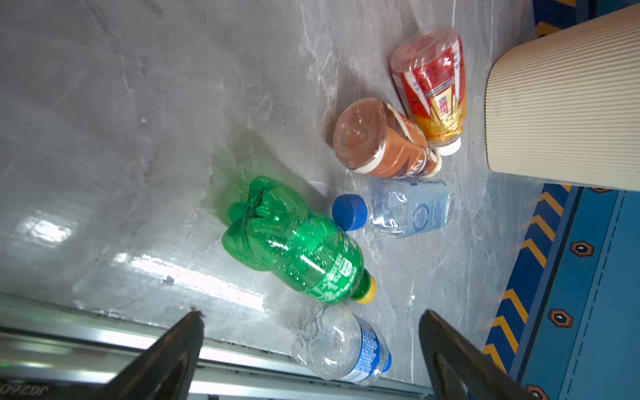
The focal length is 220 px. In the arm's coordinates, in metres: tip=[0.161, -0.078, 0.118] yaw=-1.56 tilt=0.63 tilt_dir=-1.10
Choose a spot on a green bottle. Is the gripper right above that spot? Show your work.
Green bottle: pixel (283, 239)
Spot straight below the gripper: (256, 263)
Error right in the image ≈ 0.016 m
Error up in the image ≈ 0.015 m
Image right, in the arm's axes = (cos(yaw), sin(yaw)) = (cos(-1.56), sin(-1.56)) = (0.011, -1.000)
Image up, in the arm's axes = (-sin(yaw), cos(yaw)) = (1.000, 0.011)
Move = error right × image right + error up × image up = 0.016 × (0.011, -1.000) + 0.015 × (1.000, 0.011) = (0.015, -0.016) m
Goal = tip + move = (0.161, -0.078) + (0.015, -0.016) = (0.176, -0.094) m
Length of the move = √(0.015² + (-0.016)²) = 0.022 m
Lined up (within 0.02 m)? 0.022 ≥ 0.02, so no
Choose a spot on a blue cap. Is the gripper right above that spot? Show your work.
Blue cap: pixel (350, 211)
Spot straight below the gripper: (256, 263)
Error right in the image ≈ 0.092 m
Error up in the image ≈ 0.016 m
Image right, in the arm's axes = (cos(yaw), sin(yaw)) = (cos(-1.56), sin(-1.56)) = (0.011, -1.000)
Image up, in the arm's axes = (-sin(yaw), cos(yaw)) = (1.000, 0.011)
Move = error right × image right + error up × image up = 0.092 × (0.011, -1.000) + 0.016 × (1.000, 0.011) = (0.017, -0.092) m
Goal = tip + move = (0.161, -0.078) + (0.017, -0.092) = (0.178, -0.170) m
Length of the move = √(0.017² + (-0.092)²) = 0.094 m
Lined up (within 0.02 m)? 0.094 ≥ 0.02, so no
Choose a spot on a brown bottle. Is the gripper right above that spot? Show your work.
Brown bottle: pixel (381, 146)
Spot straight below the gripper: (256, 263)
Error right in the image ≈ 0.098 m
Error up in the image ≈ 0.070 m
Image right, in the arm's axes = (cos(yaw), sin(yaw)) = (cos(-1.56), sin(-1.56)) = (0.011, -1.000)
Image up, in the arm's axes = (-sin(yaw), cos(yaw)) = (1.000, 0.011)
Move = error right × image right + error up × image up = 0.098 × (0.011, -1.000) + 0.070 × (1.000, 0.011) = (0.071, -0.097) m
Goal = tip + move = (0.161, -0.078) + (0.071, -0.097) = (0.232, -0.175) m
Length of the move = √(0.071² + (-0.097)²) = 0.120 m
Lined up (within 0.02 m)? 0.120 ≥ 0.02, so no
